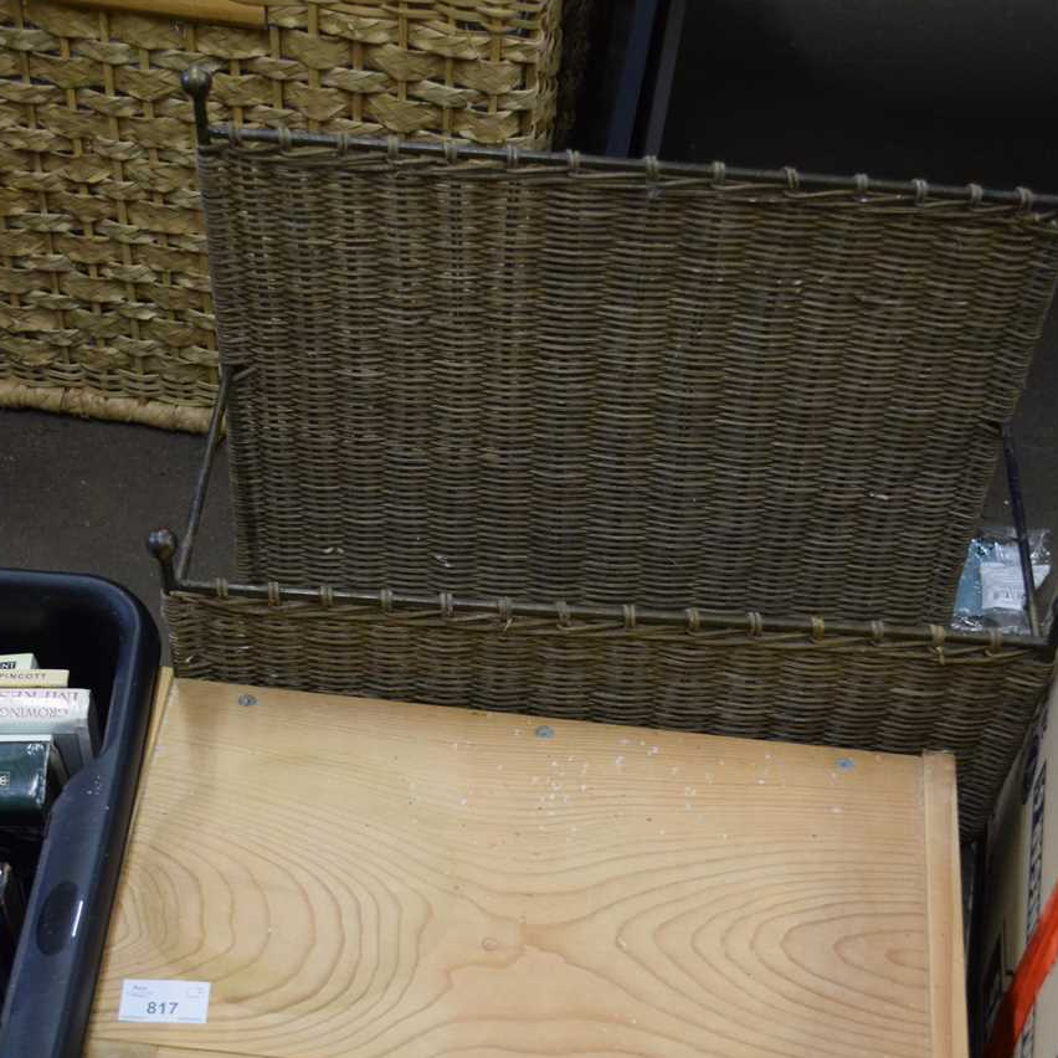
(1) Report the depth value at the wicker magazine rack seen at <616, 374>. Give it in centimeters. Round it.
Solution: roughly 140 cm
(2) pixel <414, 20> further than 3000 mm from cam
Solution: nope
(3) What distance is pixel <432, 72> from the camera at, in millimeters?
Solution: roughly 1509 mm
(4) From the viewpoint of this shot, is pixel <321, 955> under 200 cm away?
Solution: yep
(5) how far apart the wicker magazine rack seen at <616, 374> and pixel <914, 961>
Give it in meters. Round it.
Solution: roughly 0.35 m
